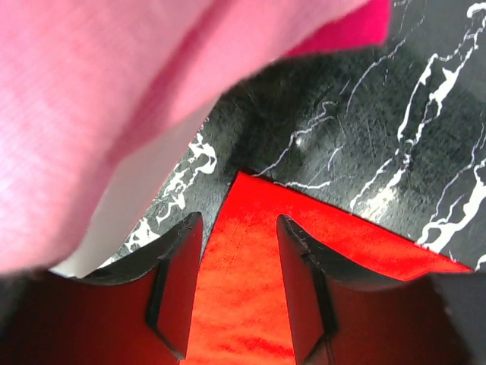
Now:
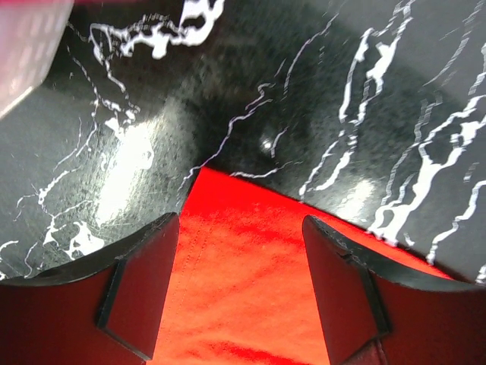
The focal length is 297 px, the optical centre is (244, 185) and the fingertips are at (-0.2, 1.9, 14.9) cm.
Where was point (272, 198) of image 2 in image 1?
[321, 208]
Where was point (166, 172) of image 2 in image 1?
[227, 178]
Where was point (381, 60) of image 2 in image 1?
[445, 83]
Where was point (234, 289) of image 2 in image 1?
[266, 288]
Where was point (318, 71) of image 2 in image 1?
[381, 92]
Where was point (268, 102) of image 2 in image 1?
[329, 118]
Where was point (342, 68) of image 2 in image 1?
[405, 90]
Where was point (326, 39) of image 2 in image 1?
[393, 62]
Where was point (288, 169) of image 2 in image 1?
[341, 182]
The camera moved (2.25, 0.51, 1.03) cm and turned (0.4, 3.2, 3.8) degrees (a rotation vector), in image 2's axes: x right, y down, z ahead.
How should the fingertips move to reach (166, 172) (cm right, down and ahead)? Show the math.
Match in image 1: (227, 178)
Lens distortion: small
Corrected for the turn = (227, 178) rotated by (-0.4, -3.2, -3.8) degrees = (210, 182)
Parallax in x = 210 − 166 = 44 px
Pixels from centre = 210 − 244 = -34 px
Depth = (focal length × move right − pixels from centre × move ahead) ÷ parallax = (297 × 2.25 − (-34) × 1.03) ÷ 44 = (668.25 − (-35.02)) ÷ 44 = 703.27 ÷ 44 = 16.0 cm
Right of the camera = (x − centre x) × depth ÷ focal length = (166 − 244) × 16.0 ÷ 297 = -4.2 cm
Down from the camera = (y − centre y) × depth ÷ focal length = (172 − 185) × 16.0 ÷ 297 = -0.7 cm
Offset = (right, down, depth) − fingertips = (-4.2, -0.7, 16.0) − (-0.2, 1.9, 14.9) = (-4.0, -2.6, 1.1) cm
Between the fingers? no
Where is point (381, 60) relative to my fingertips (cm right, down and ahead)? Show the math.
Match in image 1: (445, 83)
Lens distortion: small
Corrected for the turn = (445, 83) rotated by (-0.4, -3.2, -3.8) degrees = (414, 77)
Parallax in x = 414 − 381 = 33 px
Pixels from centre = 414 − 244 = 170 px
Depth = (focal length × move right − pixels from centre × move ahead) ÷ parallax = (297 × 2.25 − 170 × 1.03) ÷ 33 = (668.25 − 175.1) ÷ 33 = 493.15 ÷ 33 = 14.9 cm
Right of the camera = (x − centre x) × depth ÷ focal length = (381 − 244) × 14.9 ÷ 297 = 6.9 cm
Down from the camera = (y − centre y) × depth ÷ focal length = (60 − 185) × 14.9 ÷ 297 = -6.3 cm
Offset = (right, down, depth) − fingertips = (6.9, -6.3, 14.9) − (-0.2, 1.9, 14.9) = (7.1, -8.2, 0.0) cm
Between the fingers? no
